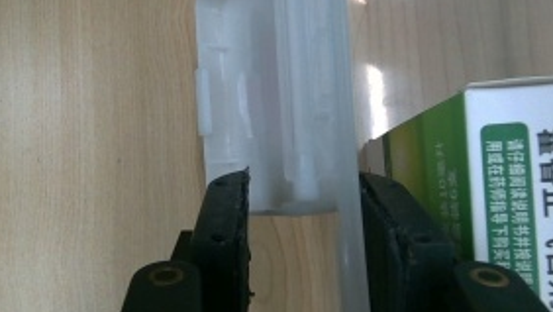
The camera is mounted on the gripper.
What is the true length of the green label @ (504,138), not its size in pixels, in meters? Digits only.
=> 0.03
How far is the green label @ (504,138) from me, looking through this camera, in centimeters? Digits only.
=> 8
